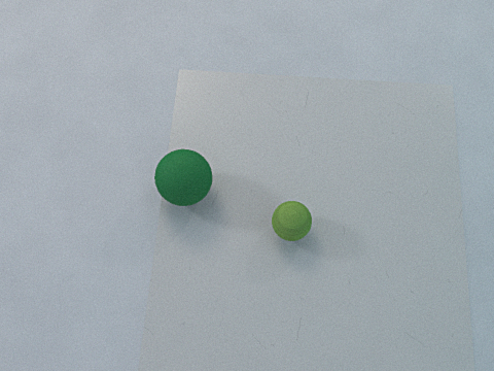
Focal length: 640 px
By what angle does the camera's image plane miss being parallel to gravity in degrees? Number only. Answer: 65
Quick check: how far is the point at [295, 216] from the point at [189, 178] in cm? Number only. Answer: 10.7
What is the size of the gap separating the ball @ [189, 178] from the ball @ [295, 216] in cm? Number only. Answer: 6.7
